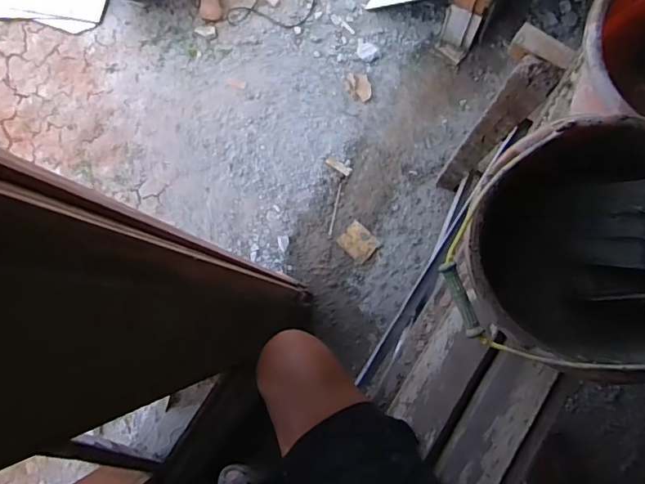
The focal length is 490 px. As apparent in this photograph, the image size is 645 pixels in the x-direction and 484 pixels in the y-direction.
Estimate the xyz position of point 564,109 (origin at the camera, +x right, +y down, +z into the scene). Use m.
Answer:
(0.353, -0.194, 0.713)

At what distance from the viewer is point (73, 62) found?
2.090 metres

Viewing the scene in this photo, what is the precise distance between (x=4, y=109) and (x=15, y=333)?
1850 millimetres

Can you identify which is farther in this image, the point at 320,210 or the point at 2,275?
the point at 320,210

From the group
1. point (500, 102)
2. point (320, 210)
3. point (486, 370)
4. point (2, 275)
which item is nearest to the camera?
point (2, 275)

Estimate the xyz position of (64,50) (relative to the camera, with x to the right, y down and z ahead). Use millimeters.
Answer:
(-1083, -804, 2101)

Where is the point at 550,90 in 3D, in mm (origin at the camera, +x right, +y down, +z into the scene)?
(357, -237, 764)

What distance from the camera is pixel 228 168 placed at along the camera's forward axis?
1.965 m

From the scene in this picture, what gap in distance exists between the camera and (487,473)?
25.25 inches

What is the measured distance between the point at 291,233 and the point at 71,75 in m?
1.153

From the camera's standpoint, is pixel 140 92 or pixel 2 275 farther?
pixel 140 92

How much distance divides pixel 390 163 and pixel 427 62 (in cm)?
43.3

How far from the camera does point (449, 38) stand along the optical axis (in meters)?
1.955

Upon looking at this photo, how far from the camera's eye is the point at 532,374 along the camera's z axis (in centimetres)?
65.4

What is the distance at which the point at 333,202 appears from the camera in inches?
75.83

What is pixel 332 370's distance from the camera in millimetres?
649

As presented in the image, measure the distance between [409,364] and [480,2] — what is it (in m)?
1.451

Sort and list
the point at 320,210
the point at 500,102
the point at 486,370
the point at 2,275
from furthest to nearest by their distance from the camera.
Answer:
the point at 320,210 → the point at 500,102 → the point at 486,370 → the point at 2,275

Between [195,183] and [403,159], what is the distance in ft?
2.699

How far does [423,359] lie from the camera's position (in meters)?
0.673

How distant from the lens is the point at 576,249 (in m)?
0.590

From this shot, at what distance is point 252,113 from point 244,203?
1.210 feet

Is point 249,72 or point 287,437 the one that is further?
point 249,72
